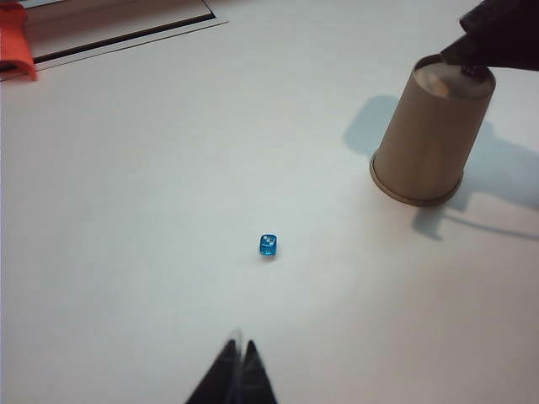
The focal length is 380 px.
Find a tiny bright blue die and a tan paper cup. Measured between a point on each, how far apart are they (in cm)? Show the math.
Tiny bright blue die: pixel (268, 240), depth ≈ 27.1 cm
Tan paper cup: pixel (418, 162), depth ≈ 28.1 cm
Offset across the image ≈ 12.3 cm
Depth offset = 28.1 - 27.1 = 1.0 cm
Straight-line distance = sqrt(offset across the image^2 + depth offset^2) = sqrt(12.3^2 + 1.0^2) = 12.3 cm
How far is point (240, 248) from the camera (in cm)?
28.2
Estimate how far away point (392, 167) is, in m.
0.300
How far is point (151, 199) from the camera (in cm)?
31.1
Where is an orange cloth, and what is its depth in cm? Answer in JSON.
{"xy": [13, 45], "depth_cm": 40.9}
